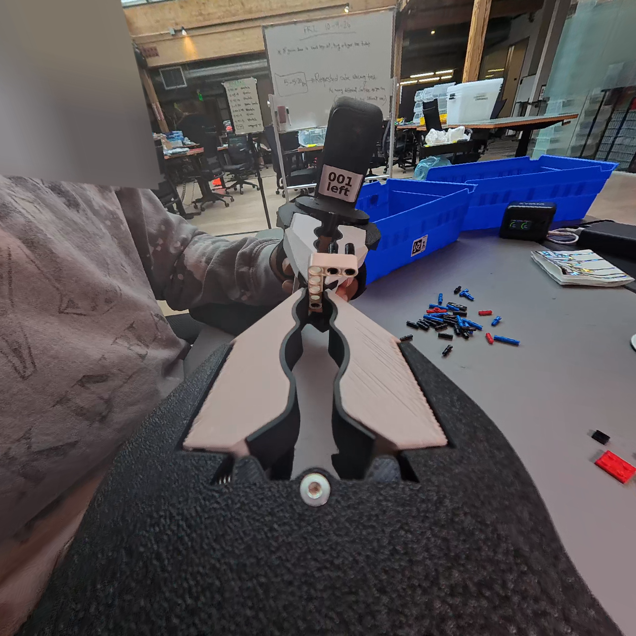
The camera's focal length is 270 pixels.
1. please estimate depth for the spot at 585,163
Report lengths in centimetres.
56.6 cm
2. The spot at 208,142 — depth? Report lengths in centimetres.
400.3 cm
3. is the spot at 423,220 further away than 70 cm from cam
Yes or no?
no
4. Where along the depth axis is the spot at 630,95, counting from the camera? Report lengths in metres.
3.480 m
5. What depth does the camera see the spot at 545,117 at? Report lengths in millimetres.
2450 mm
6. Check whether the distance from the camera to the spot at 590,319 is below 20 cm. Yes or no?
no
